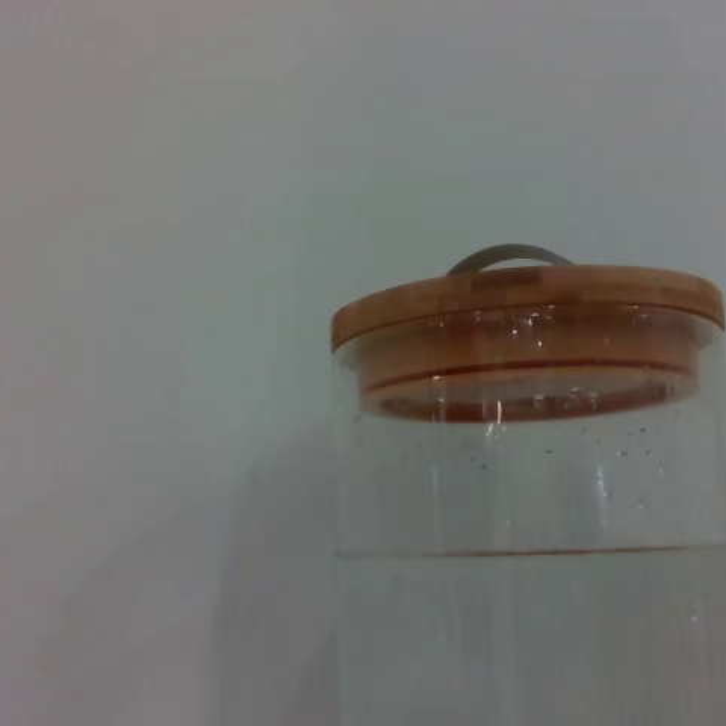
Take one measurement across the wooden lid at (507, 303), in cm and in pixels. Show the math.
Actual size ≈ 13.5 cm
Edge pixels: (336, 314), (719, 291)
Size in pixels = sqrt((719 - 336)^2 + (314 - 291)^2) = 384 px
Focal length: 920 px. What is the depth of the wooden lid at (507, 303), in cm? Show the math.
Depth = focal length * actual size / size in pixels = 920 * 13.5 / 384 = 32.3 cm
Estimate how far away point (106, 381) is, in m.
0.44
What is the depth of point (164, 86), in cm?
47.3
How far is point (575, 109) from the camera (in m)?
0.52
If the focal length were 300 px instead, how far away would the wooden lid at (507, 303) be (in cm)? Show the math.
Depth = focal length * actual size / size in pixels = 300 * 13.5 / 384 = 10.5 cm
